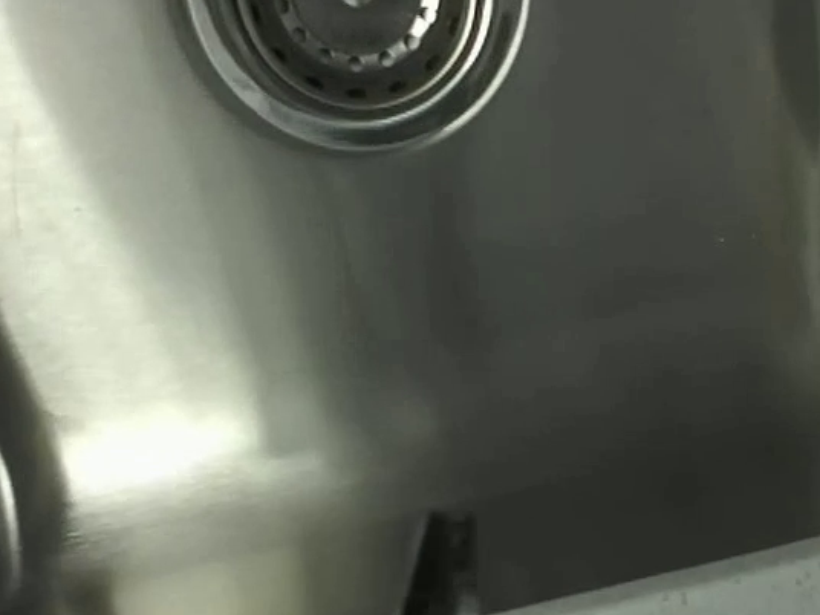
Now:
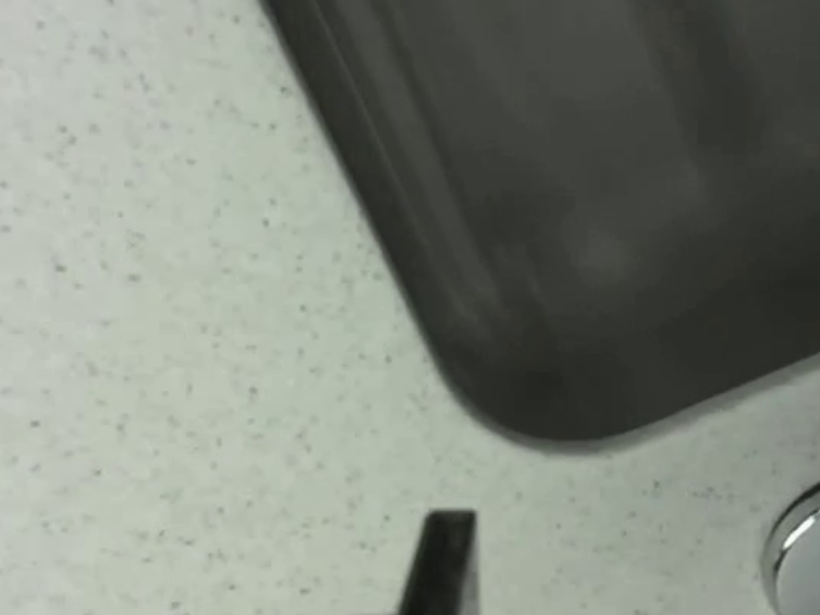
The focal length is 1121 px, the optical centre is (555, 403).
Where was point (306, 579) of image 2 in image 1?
out of view
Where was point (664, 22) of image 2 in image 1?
[198, 262]
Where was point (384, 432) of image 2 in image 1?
out of view
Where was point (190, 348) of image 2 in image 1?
out of view
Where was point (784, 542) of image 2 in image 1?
out of view
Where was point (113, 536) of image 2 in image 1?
out of view
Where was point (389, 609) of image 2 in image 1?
out of view
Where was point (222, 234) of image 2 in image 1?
out of view
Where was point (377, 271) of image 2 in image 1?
out of view
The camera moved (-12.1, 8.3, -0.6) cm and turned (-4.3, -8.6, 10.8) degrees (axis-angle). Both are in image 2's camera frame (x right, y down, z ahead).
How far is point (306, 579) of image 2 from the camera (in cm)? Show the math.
In image 1: out of view, so can't triangulate
Depth ≈ 32.4 cm
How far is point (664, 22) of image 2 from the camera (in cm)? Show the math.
In image 1: (198, 262)
Lens distortion: small
Corrected for the turn = (198, 262) rotated by (4.3, 8.6, -10.8) degrees = (346, 235)
Disparity in x = 346 - 664 = -318 px
Pixels from centre = 346 - 555 = -209 px
Depth = (focal length * move right - pixels from centre * move ahead) / disparity = (1121 * (-12.1) - (-209) * (-0.6)) / (-318) = (-13564.1 - 125.4) / (-318) = -13689.5 / (-318) = 43.0 cm
